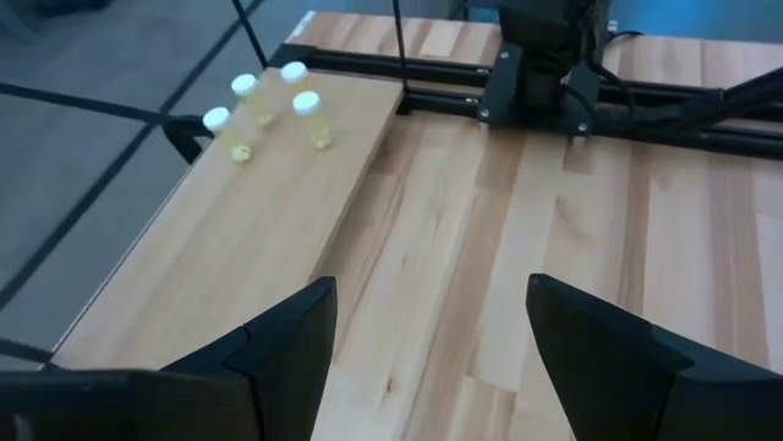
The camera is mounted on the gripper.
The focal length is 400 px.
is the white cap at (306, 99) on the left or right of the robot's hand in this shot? left
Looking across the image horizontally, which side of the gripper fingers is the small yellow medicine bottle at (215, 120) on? left
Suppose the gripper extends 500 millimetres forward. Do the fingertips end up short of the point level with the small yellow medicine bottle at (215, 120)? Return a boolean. false
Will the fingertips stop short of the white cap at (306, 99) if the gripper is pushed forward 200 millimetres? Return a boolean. true
